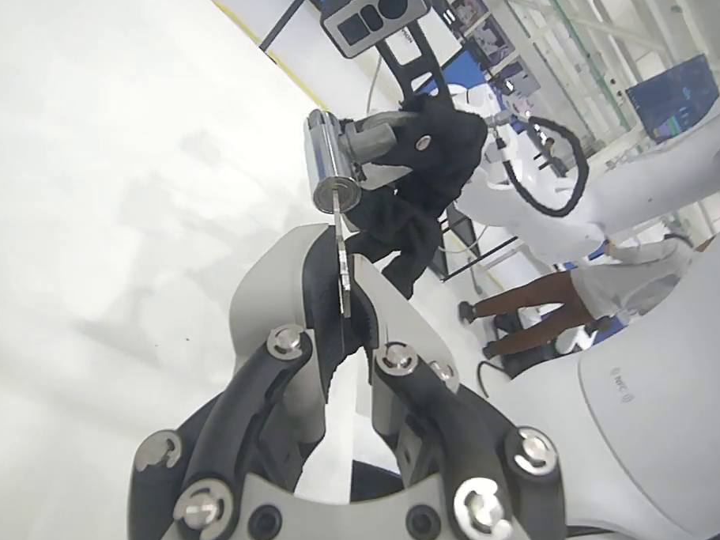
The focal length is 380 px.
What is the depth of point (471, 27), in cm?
482.4
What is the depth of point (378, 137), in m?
0.141
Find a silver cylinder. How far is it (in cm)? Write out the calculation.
Pixel: (331, 168)
Edge pixels: (306, 167), (350, 157)
Apparent span = √((350 - 306)² + (167 - 157)²) = 45 px
Actual span ≈ 1.7 cm
Depth = focal length · actual span / apparent span = 380 · 1.7 / 45 = 14.4 cm
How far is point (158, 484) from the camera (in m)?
0.068
